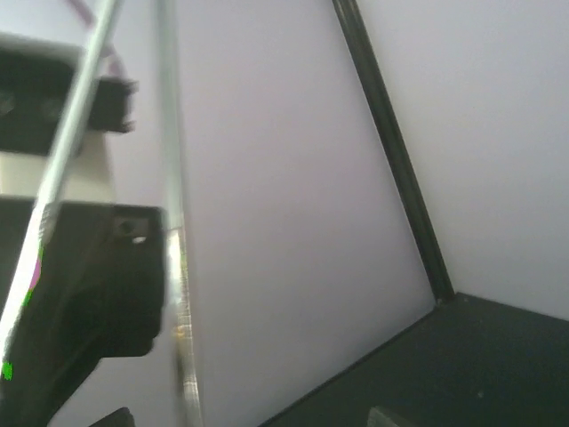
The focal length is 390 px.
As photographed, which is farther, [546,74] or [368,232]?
[368,232]

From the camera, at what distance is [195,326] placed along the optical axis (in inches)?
25.18

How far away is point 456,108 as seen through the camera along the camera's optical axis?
0.637 meters

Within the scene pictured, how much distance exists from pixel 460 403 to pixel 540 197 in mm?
310

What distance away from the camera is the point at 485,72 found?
0.570 m

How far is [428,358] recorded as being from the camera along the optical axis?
64.5cm

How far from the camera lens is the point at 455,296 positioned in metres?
0.795

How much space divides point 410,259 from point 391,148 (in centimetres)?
23.0

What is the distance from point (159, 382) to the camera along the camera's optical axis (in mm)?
615

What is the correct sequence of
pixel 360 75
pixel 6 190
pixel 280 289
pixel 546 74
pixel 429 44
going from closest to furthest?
1. pixel 6 190
2. pixel 546 74
3. pixel 429 44
4. pixel 280 289
5. pixel 360 75

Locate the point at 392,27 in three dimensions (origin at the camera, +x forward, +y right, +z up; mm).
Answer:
(670, 181, 315)

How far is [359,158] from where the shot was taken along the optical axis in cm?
76.1

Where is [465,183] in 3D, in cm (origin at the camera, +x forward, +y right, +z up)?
(69.0, 30.6, 5.1)

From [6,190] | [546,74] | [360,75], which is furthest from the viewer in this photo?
[360,75]

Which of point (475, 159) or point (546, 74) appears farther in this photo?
point (475, 159)

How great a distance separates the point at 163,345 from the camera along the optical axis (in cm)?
61.6

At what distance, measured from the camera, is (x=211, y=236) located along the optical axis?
647 millimetres

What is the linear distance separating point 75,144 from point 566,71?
1.828 feet

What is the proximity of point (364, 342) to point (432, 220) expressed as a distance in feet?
0.910

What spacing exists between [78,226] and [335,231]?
63.7cm

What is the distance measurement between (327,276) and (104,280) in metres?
0.607

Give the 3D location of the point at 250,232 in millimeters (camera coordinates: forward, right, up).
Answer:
(675, -61, -34)

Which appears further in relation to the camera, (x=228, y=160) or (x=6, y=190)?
(x=228, y=160)
